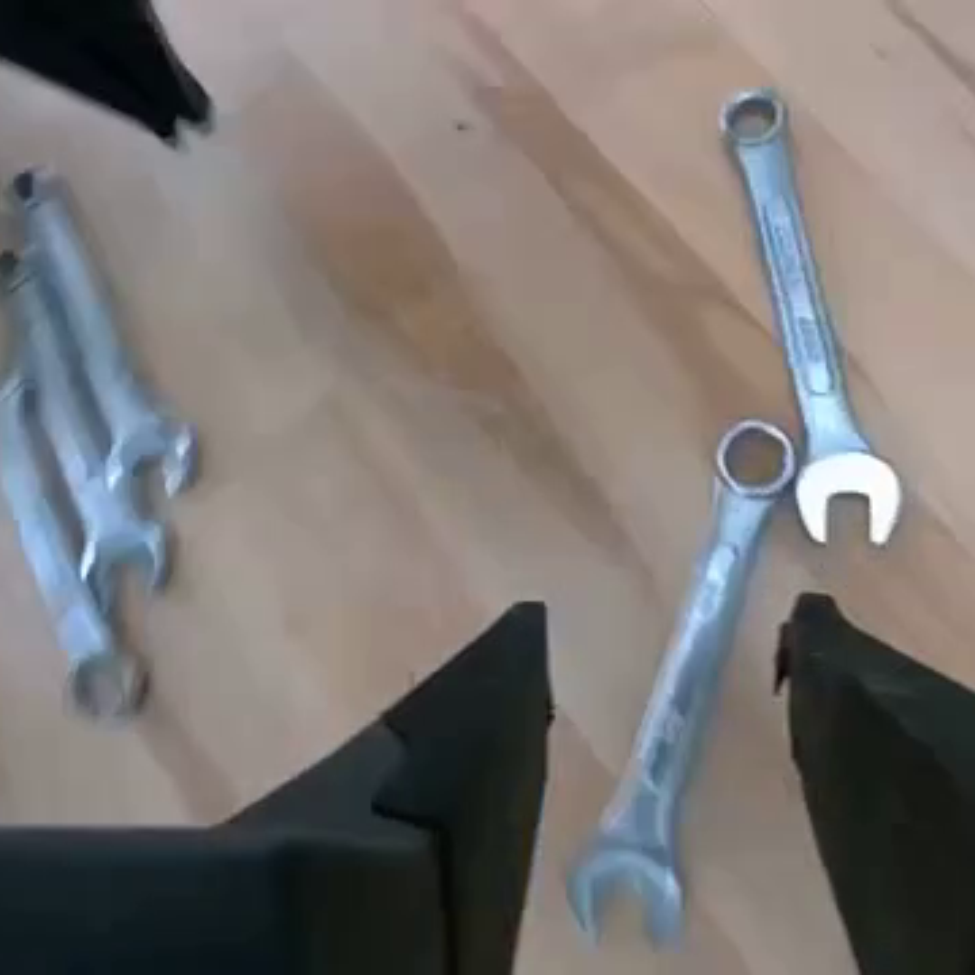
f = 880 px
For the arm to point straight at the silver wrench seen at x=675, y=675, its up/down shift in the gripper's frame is 1.8 in down.
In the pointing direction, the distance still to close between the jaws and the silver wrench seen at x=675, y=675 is 2.7 in.
